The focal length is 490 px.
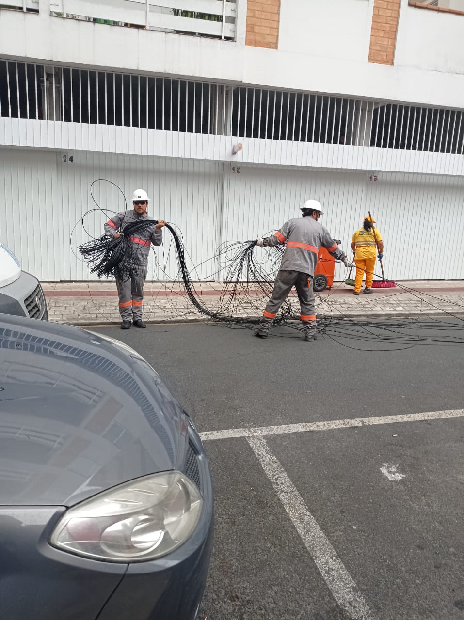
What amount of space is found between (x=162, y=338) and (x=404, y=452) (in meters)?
3.93

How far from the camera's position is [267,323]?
7.25m

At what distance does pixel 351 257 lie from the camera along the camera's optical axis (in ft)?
40.7

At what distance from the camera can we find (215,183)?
10797 mm

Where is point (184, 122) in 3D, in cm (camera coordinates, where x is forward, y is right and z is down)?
(1052, -102, -399)

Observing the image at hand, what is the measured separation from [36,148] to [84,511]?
9475 millimetres

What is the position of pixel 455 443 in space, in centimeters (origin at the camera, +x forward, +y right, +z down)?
(408, 184, 111)

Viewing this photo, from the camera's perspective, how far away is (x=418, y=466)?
12.1 ft

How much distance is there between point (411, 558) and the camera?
8.89 feet

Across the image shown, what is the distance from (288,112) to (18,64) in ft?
18.0

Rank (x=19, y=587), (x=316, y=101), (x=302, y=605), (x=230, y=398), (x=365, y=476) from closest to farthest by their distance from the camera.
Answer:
(x=19, y=587) → (x=302, y=605) → (x=365, y=476) → (x=230, y=398) → (x=316, y=101)

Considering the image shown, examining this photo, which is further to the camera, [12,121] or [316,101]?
[316,101]

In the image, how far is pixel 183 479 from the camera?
1.84 metres

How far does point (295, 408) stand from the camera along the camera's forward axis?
4.68 metres

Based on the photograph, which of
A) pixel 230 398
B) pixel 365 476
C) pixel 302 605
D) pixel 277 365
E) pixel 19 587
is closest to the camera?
pixel 19 587

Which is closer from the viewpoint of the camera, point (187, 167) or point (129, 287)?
point (129, 287)

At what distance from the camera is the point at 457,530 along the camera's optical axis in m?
2.96

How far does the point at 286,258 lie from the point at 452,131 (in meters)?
7.50

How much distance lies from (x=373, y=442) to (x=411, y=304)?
6.40m

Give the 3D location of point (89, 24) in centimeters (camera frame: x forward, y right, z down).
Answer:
(920, -264, -531)

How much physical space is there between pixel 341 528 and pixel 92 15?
9952 millimetres

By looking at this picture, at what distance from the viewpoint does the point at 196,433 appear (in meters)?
2.38

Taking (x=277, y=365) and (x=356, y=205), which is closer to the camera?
(x=277, y=365)
